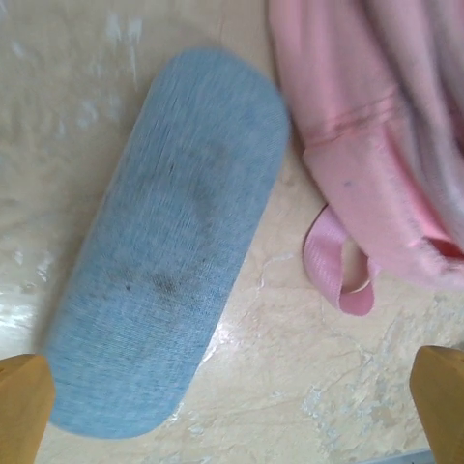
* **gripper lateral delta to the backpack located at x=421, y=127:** right 8 cm
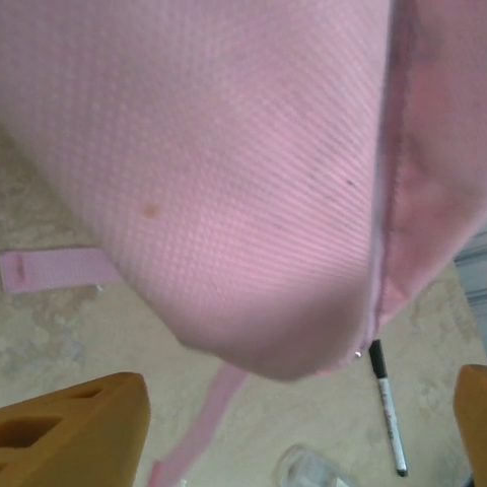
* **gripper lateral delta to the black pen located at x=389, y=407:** right 10 cm
